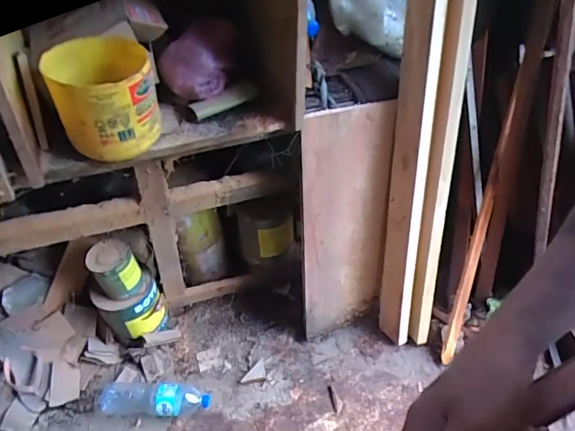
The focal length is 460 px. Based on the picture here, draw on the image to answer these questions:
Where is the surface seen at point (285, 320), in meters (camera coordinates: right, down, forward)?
(-0.006, 0.336, 1.471)

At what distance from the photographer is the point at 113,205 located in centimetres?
106.8

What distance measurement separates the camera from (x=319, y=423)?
1.194m

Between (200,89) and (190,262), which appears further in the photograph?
(190,262)

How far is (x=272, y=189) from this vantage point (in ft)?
3.749

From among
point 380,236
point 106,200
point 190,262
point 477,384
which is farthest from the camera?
point 190,262

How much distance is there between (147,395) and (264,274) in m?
0.456

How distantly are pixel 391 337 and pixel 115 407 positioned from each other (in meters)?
0.784

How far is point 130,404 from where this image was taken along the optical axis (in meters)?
1.206

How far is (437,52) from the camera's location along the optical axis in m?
1.010

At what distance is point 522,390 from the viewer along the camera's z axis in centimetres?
32.2

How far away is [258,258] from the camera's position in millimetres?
1363

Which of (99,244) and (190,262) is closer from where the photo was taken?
(99,244)

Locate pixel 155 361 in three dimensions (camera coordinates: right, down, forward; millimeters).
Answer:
(-369, 409, 1302)

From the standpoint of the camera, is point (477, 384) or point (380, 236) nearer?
point (477, 384)

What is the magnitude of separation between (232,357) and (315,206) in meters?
0.521

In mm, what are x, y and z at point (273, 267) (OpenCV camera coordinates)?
(-44, 158, 1402)

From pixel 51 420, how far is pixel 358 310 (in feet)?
2.846

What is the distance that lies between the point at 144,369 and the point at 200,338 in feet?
0.573

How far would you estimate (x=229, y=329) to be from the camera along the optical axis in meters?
1.402

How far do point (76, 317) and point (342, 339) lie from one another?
0.756m

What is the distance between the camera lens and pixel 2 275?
4.175 ft

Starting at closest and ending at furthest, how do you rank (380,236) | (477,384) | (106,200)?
1. (477,384)
2. (106,200)
3. (380,236)
